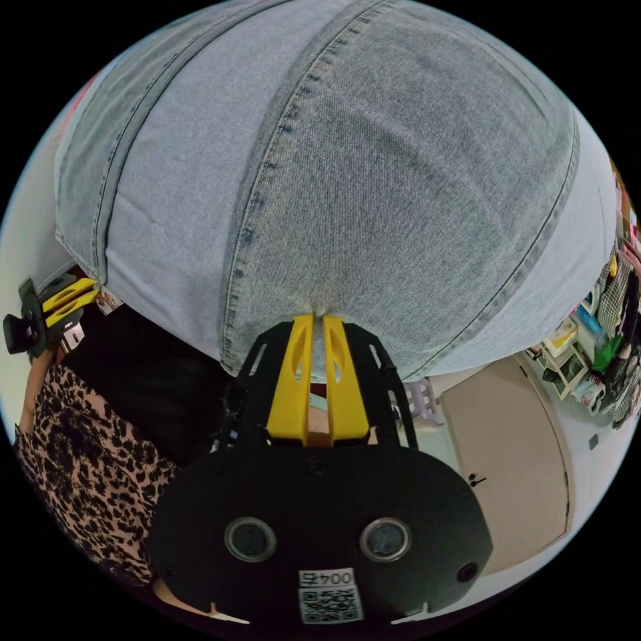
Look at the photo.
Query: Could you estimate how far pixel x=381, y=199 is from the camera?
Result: 10.9cm, roughly.
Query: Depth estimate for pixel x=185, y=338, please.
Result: That's 23.5cm.
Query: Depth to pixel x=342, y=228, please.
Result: Somewhere near 12.6cm.
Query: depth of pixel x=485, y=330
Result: 17.7cm or so.
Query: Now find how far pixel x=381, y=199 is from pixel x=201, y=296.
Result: Roughly 19.2cm.
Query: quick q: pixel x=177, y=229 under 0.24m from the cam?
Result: Yes.
